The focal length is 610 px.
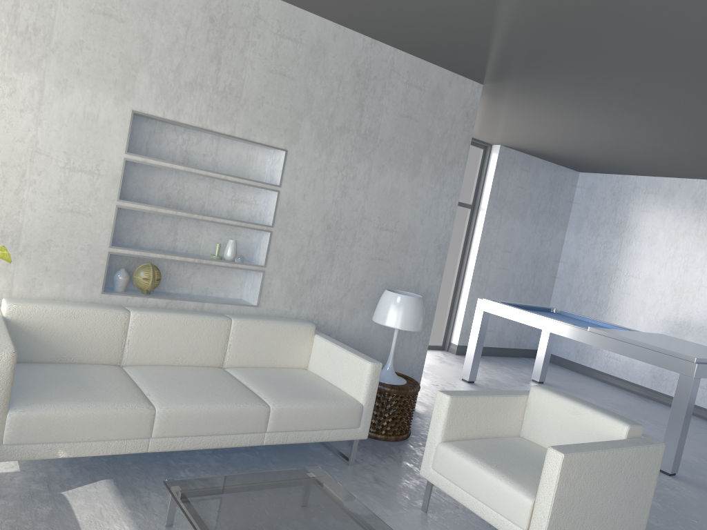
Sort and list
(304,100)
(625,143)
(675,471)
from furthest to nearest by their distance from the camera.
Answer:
(625,143) → (675,471) → (304,100)

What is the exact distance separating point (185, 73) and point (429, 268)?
220cm

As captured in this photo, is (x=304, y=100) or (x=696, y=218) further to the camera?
(x=696, y=218)

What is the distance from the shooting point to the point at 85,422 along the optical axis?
8.22 feet

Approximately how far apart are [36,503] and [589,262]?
683 cm

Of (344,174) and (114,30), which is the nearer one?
(114,30)

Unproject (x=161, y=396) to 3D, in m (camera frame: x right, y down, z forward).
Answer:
(-0.88, 0.60, 2.80)

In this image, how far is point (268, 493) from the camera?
8.09ft

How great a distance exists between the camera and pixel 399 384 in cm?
395

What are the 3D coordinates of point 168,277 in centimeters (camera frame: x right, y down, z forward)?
(-111, 8, 368)

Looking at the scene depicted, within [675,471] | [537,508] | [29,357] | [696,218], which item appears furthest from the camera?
[696,218]

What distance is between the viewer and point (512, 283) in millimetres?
7592

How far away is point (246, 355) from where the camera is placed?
3554 millimetres

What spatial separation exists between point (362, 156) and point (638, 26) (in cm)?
178

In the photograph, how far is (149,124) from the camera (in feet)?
11.4

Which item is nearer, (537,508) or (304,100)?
(537,508)

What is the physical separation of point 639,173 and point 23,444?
22.4 feet

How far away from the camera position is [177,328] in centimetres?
329

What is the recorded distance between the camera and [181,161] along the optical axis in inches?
142

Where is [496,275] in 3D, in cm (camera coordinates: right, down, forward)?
(173, 13, 740)

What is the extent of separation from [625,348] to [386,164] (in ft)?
7.63

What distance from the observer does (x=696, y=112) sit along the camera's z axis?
13.7 feet

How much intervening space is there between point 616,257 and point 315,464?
214 inches
